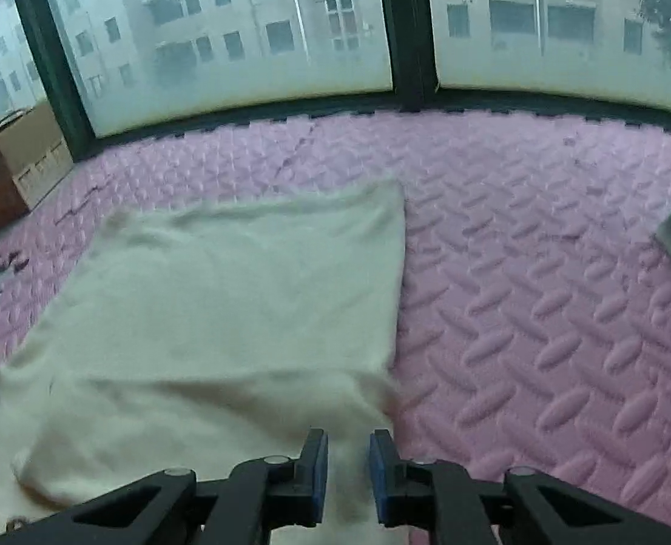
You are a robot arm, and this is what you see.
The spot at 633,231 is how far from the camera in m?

0.284 m

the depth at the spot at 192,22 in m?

0.587 m

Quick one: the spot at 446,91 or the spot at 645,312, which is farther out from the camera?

The spot at 446,91

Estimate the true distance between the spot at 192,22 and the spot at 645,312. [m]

0.676 m

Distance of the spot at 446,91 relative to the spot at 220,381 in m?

0.496 m

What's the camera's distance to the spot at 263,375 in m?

0.212 m

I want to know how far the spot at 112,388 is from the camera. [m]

0.224 m

